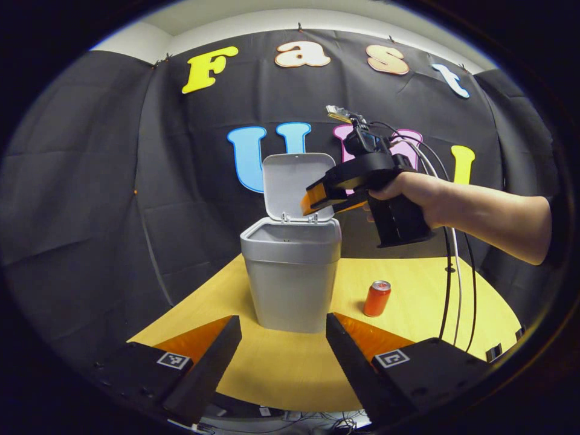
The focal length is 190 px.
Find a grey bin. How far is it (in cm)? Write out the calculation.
Pixel: (292, 284)
Endpoints: (240, 243), (341, 243)
Size in the image = 341 - 240 = 101 px
Real size: about 19.3 cm
Distance from the camera = focal length * real size / size in the image = 190 * 19.3 / 101 = 36.3 cm
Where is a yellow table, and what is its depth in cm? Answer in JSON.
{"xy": [416, 290], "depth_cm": 53.8}
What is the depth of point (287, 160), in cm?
47.4
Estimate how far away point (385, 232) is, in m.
0.214
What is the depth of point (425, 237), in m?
0.169
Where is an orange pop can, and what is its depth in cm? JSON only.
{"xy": [377, 298], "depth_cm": 44.9}
